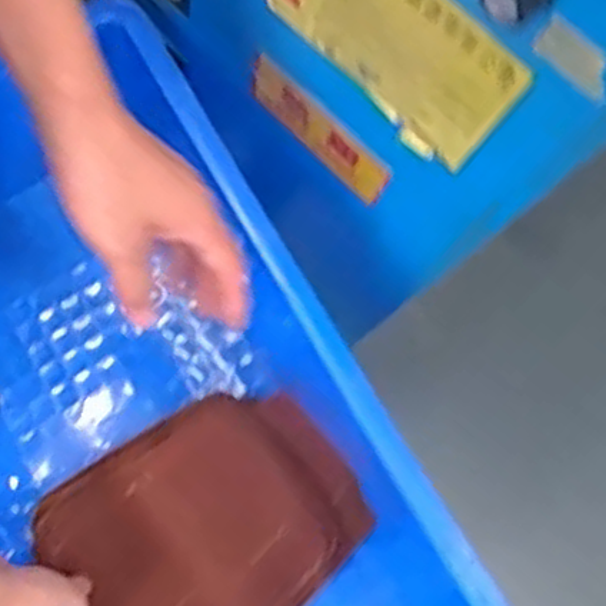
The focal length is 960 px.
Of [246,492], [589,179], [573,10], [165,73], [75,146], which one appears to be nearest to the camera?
[573,10]

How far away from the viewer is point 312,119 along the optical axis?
1.980 feet

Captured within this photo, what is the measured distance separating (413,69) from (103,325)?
39.2cm

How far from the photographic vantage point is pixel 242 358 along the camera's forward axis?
752 millimetres

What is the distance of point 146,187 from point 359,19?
135mm

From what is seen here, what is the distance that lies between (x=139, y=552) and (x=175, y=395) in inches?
5.77

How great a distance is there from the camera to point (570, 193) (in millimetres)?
1699

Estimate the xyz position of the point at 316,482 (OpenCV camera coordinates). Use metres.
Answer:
(0.010, 0.140, 0.748)

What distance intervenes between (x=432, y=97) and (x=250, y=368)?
327 millimetres

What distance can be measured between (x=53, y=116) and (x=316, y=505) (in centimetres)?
39.5

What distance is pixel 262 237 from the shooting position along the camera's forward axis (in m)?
0.63

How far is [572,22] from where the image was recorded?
1.246 ft

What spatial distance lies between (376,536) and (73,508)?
0.781 feet

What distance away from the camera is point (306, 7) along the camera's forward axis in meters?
0.51

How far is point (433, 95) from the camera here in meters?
0.49

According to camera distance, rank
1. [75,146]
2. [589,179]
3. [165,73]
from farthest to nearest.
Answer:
[589,179]
[165,73]
[75,146]

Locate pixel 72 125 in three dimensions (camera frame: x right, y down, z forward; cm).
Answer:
(-11.3, -8.7, 46.3)

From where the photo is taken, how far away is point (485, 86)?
1.476ft

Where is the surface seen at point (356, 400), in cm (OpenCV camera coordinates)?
(3.3, 6.2, 61.1)

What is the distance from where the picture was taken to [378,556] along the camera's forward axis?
2.483ft

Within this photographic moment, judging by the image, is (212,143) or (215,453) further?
(215,453)

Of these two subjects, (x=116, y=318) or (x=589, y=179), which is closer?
(x=116, y=318)

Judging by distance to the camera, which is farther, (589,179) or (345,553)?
(589,179)
